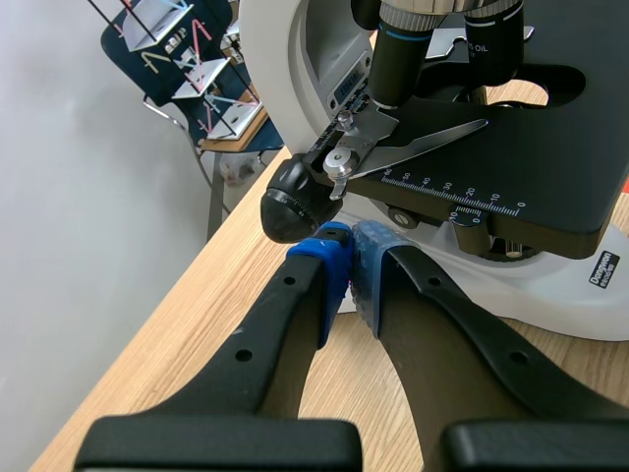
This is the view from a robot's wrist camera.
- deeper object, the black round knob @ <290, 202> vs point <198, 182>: point <198, 182>
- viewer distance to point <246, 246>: 18.2 inches
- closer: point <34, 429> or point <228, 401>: point <228, 401>
